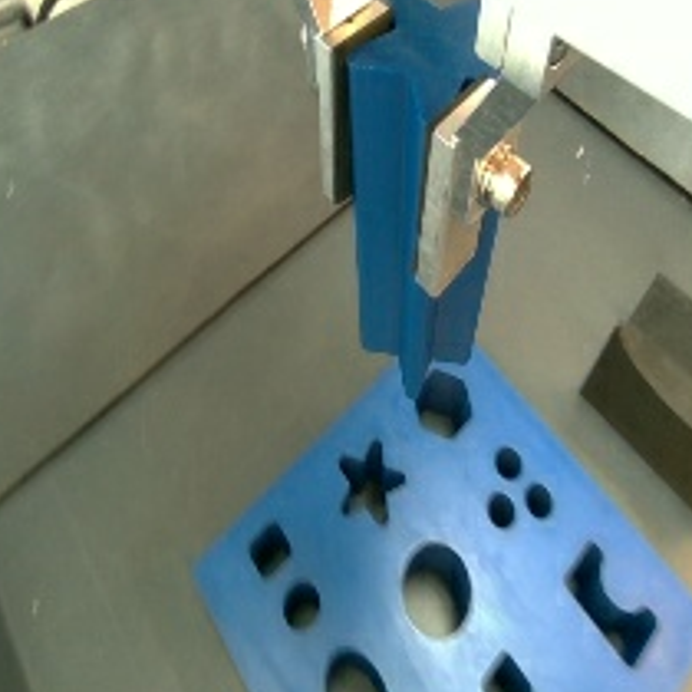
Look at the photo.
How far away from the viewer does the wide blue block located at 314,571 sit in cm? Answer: 32.5 cm
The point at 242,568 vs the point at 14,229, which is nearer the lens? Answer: the point at 242,568
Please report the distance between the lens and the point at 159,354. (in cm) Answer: 44.1 cm
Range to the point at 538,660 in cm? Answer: 30.2 cm
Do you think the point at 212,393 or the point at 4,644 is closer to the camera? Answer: the point at 4,644
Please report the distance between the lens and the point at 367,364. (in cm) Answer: 44.5 cm
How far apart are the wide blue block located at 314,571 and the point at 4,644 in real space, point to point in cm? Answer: 21.2 cm
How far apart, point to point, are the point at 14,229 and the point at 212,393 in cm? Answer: 17.3 cm
